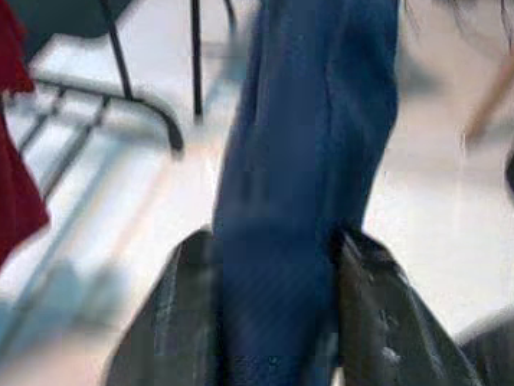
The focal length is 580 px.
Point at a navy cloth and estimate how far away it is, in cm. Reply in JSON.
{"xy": [317, 91], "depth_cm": 10.9}
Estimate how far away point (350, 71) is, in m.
0.117
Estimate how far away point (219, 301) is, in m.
0.087
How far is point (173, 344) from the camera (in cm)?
7.3
